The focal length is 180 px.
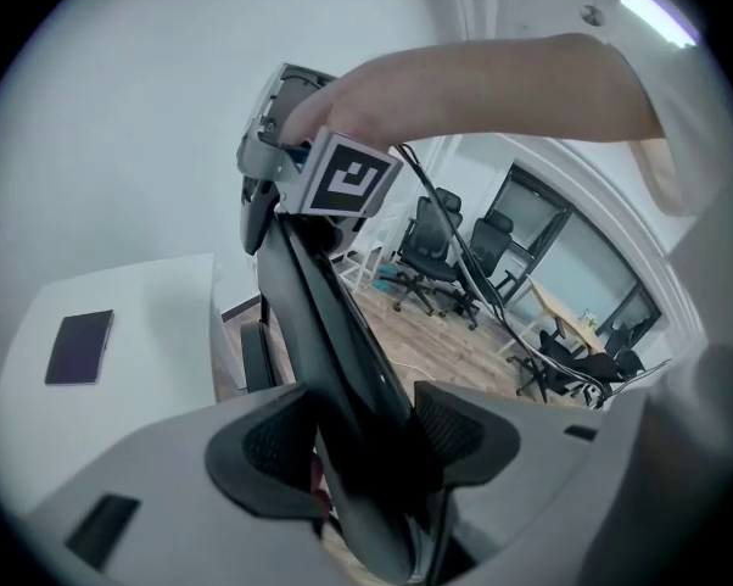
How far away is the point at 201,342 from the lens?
219mm

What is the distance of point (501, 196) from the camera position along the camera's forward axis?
6.400 feet

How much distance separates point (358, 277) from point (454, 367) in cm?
114.4

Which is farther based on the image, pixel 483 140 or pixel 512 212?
pixel 512 212

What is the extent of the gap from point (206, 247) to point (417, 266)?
1444 millimetres

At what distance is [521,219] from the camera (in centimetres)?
195.2

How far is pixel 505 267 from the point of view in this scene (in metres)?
2.15

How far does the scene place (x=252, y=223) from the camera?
0.15 m

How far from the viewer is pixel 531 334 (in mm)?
2112

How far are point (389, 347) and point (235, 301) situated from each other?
1122 millimetres

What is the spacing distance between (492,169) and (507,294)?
1.67 metres

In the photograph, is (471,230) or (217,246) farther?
(471,230)

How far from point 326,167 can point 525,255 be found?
2.89 m

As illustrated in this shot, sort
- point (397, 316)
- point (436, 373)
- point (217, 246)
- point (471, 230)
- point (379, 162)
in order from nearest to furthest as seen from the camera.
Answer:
point (379, 162), point (217, 246), point (436, 373), point (397, 316), point (471, 230)

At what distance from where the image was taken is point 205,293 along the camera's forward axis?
28.8cm

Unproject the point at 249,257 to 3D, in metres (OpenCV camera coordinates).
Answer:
(-0.690, -0.209, 0.958)

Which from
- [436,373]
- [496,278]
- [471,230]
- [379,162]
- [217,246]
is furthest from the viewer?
[496,278]

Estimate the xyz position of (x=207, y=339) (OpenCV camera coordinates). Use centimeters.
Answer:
(-24.9, 7.2, 22.8)

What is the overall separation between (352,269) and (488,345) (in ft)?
5.66

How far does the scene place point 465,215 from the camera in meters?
1.93

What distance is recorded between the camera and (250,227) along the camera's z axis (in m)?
0.16

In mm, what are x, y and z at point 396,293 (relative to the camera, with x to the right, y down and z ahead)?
(318, -1, 1927)

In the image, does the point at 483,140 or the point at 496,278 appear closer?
the point at 483,140
